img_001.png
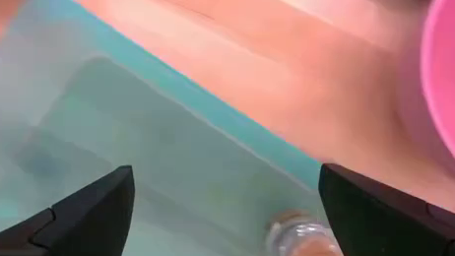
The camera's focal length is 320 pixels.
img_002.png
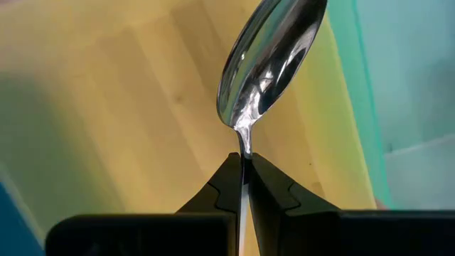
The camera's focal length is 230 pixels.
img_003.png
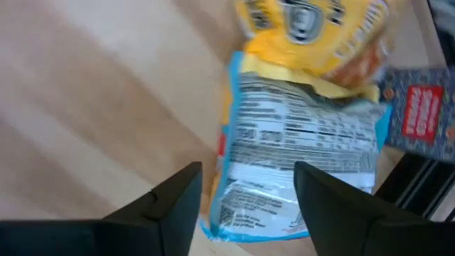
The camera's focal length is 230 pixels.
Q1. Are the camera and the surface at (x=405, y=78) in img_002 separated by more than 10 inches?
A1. No.

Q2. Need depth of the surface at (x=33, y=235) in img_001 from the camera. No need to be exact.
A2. Roughly 2 inches.

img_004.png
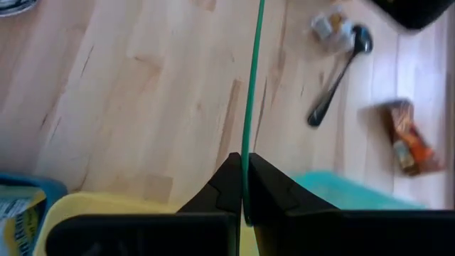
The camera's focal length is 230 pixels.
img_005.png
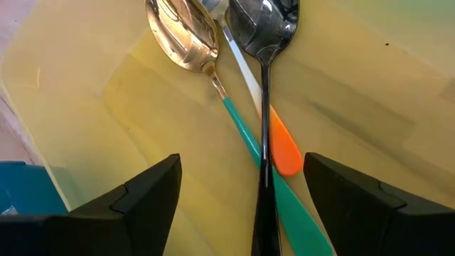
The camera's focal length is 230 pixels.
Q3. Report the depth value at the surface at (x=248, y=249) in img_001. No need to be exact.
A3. Maybe 8 inches.

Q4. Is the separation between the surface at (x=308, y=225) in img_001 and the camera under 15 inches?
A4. Yes.

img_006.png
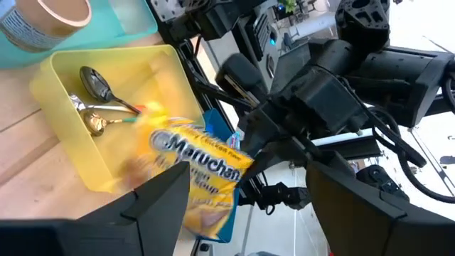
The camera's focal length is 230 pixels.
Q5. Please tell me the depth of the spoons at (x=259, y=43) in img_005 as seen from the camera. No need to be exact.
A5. Somewhere near 6 inches.

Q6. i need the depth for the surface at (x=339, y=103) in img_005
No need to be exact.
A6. 5 inches from the camera.

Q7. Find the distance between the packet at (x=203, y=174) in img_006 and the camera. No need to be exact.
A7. I'd estimate 9 inches.

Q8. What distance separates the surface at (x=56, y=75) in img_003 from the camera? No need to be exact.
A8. Somewhere near 5 inches.

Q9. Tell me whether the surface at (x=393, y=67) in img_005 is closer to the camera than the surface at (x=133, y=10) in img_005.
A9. Yes.

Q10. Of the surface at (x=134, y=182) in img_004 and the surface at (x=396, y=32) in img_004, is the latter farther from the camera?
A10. Yes.

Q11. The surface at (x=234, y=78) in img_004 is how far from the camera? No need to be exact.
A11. Approximately 12 inches.

